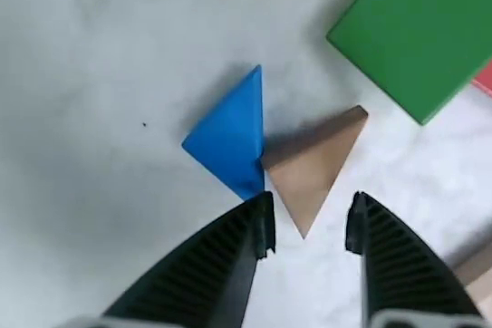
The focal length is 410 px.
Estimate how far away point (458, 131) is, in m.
0.139
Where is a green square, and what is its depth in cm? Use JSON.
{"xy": [429, 24], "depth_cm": 11.5}
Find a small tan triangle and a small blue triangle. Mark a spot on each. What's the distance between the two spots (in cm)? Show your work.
Small tan triangle: pixel (312, 168), depth ~ 13.4 cm
Small blue triangle: pixel (233, 139), depth ~ 13.6 cm
Difference across the image ~ 2.8 cm
Depth difference = 13.6 - 13.4 = 0.2 cm
Distance = sqrt(difference across the image**2 + depth difference**2) = sqrt(2.8**2 + 0.2**2) = 2.8 cm
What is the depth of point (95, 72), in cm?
13.7
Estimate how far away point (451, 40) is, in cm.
11.5
